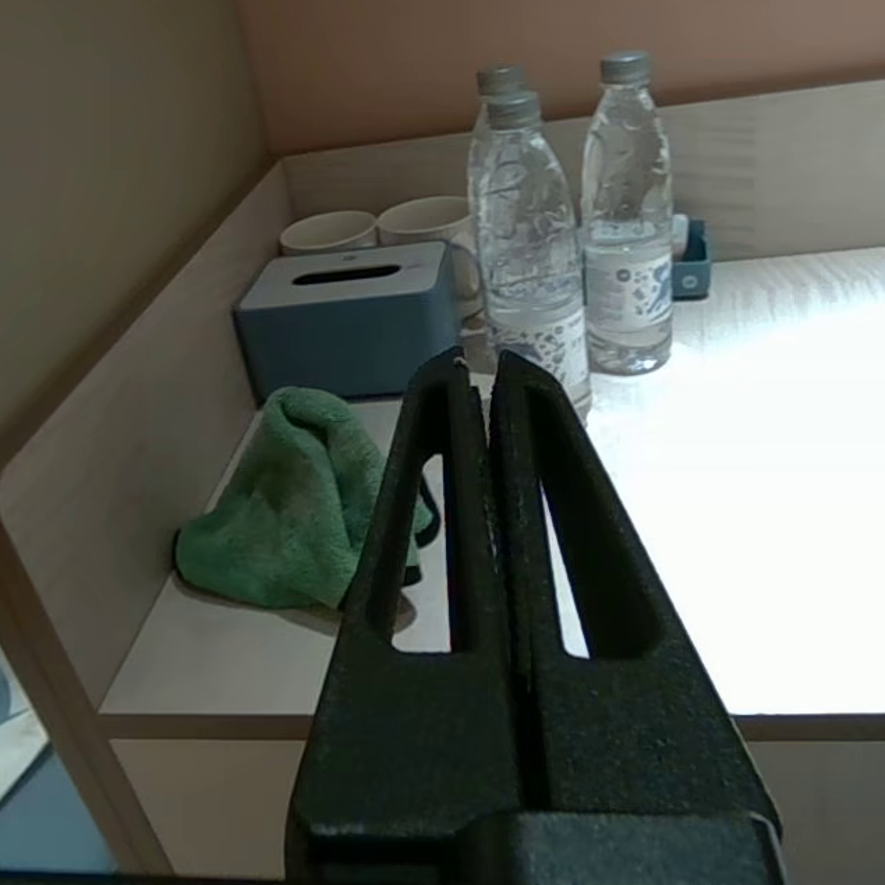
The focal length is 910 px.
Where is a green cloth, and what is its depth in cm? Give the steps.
Location: (293, 503)
Endpoints: (244, 603), (337, 396)
Size in the image = sqrt((337 - 244)^2 + (603 - 396)^2) = 227 px
True size ≈ 13.7 cm
Distance = focal length * true size / size in the image = 910 * 13.7 / 227 = 54.9 cm
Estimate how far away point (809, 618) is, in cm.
46.6
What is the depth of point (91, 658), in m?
0.482
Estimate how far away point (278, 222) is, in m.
0.827
